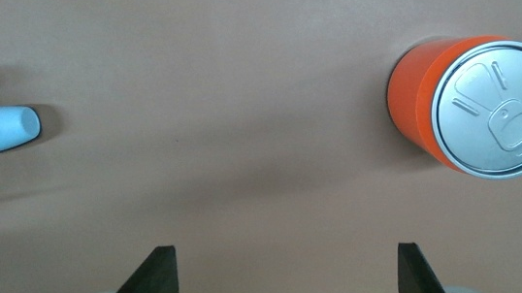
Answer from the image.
**Which way is the red can located at [456, 116] from the hand, and how far along each of the hand's axes (cm)? Roughly is fine. Spell it out.**
Eighteen centimetres right / two centimetres up / twenty-seven centimetres forward

